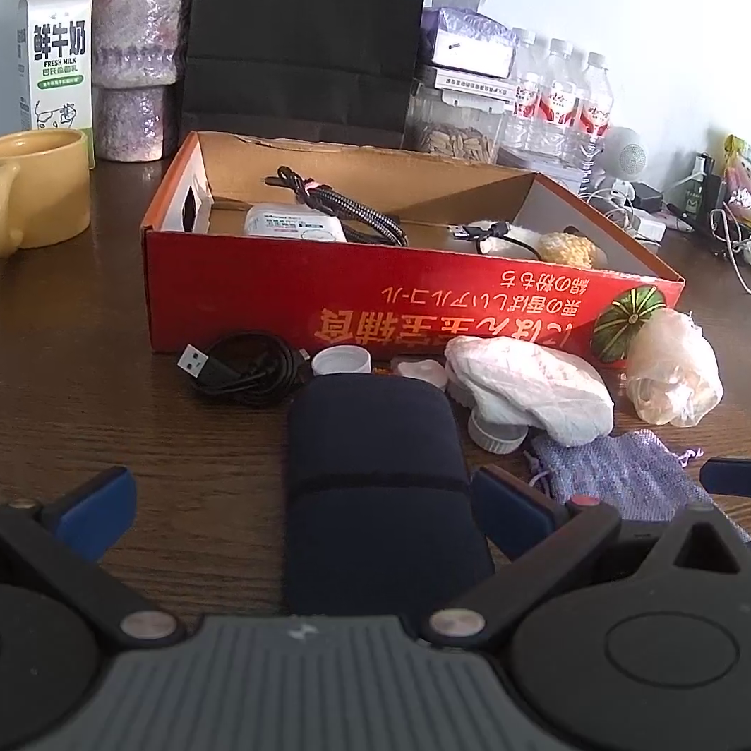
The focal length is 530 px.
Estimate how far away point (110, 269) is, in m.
0.348
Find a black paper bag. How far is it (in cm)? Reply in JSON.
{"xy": [305, 11], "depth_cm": 49.1}
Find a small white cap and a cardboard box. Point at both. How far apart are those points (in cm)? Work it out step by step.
Small white cap: at (341, 358), depth: about 26.9 cm
Cardboard box: at (215, 282), depth: about 24.9 cm
Gap across the image: about 7.1 cm
Depth gap = 26.9 - 24.9 = 2.0 cm
Straight-line distance = sqrt(gap across the image^2 + depth gap^2) = sqrt(7.1^2 + 2.0^2) = 7.4 cm
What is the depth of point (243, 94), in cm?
53.8
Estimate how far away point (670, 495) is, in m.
0.205
